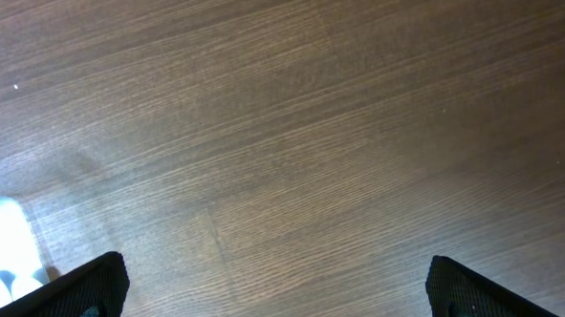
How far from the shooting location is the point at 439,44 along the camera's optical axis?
29.7 centimetres

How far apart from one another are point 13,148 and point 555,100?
1.717ft

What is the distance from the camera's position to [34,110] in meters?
0.293

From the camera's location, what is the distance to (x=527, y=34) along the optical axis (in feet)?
0.978

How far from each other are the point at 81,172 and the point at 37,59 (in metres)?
0.119

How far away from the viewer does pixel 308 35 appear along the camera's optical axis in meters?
0.296

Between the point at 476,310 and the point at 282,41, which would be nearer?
the point at 476,310

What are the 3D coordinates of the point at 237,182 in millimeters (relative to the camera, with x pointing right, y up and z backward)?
(-43, -23, -294)

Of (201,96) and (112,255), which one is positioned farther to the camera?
(201,96)

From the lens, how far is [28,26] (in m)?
0.293

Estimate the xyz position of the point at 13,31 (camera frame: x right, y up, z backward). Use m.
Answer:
(-0.262, 0.125, -0.293)

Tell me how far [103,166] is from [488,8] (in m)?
0.401

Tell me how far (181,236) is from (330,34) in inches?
9.43

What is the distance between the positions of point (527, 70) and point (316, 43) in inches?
7.99

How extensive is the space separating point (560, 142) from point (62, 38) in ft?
1.605

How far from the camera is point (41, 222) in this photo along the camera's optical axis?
0.293 m

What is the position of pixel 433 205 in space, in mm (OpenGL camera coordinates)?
(143, -45, -296)

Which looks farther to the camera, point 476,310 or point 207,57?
point 207,57

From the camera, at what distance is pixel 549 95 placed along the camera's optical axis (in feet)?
0.977

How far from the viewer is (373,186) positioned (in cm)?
29.5

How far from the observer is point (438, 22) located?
0.297 meters
